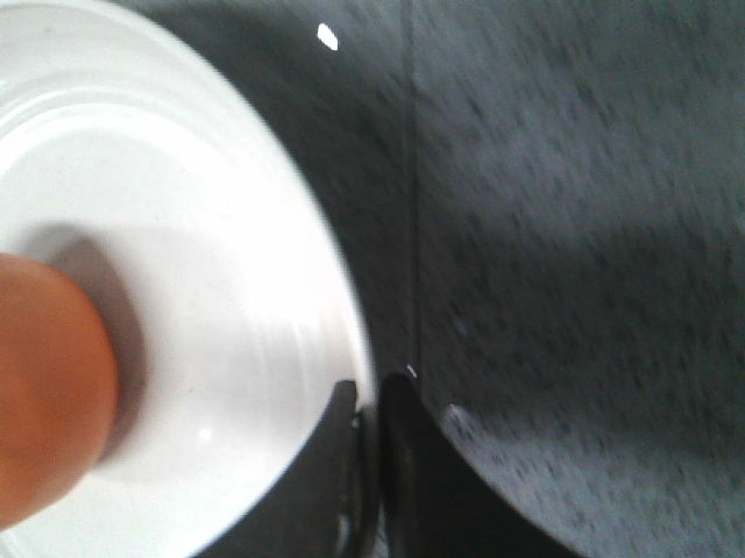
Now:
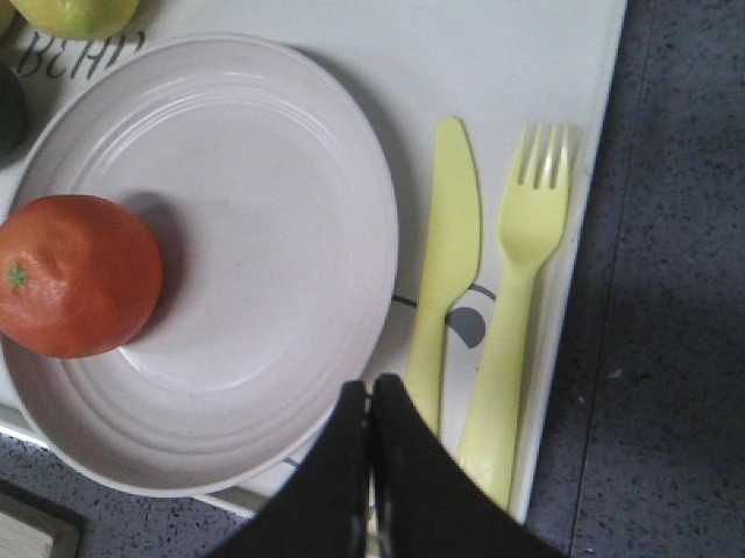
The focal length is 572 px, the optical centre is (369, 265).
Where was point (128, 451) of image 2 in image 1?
out of view
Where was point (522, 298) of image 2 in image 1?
out of view
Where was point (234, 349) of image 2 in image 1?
out of view
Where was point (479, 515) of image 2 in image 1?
on the gripper
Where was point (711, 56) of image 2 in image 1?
out of view
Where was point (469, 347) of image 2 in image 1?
out of view
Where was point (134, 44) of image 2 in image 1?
out of view
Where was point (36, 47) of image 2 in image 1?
out of view
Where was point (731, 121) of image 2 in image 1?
out of view
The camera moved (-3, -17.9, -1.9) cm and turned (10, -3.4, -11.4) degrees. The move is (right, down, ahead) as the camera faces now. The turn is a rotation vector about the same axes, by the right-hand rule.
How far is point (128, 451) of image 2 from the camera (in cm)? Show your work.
Match in image 1: out of view, so can't triangulate
Estimated depth ≈ 24.7 cm
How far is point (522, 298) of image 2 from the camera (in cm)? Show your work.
Match in image 1: out of view, so can't triangulate
Estimated depth ≈ 21.5 cm
